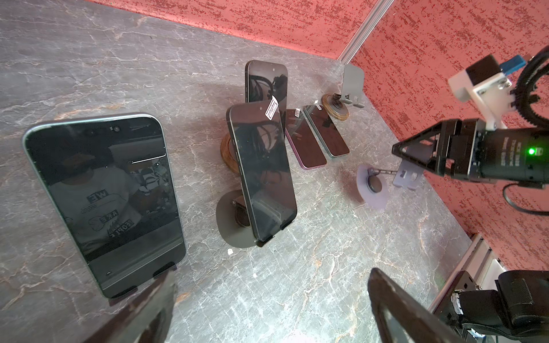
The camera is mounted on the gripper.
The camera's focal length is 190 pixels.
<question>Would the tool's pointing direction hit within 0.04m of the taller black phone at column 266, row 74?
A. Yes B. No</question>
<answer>B.</answer>
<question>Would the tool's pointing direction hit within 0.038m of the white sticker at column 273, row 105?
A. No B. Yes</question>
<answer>A.</answer>
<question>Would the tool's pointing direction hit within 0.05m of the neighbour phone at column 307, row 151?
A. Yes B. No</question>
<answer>B.</answer>
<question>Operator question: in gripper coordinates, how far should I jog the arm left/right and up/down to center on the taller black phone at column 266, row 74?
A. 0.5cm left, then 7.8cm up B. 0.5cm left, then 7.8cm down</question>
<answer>A.</answer>
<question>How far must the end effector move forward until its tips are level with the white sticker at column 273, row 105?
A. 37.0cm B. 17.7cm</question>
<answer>B.</answer>
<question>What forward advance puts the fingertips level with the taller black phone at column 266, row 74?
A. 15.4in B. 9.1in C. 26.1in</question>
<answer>B.</answer>
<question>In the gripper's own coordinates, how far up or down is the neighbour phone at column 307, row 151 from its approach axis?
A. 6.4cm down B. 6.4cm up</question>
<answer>A.</answer>
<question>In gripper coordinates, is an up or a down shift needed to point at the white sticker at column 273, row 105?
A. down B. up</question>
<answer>B.</answer>
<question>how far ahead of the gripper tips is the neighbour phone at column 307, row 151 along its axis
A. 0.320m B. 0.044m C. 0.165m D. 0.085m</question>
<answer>A.</answer>
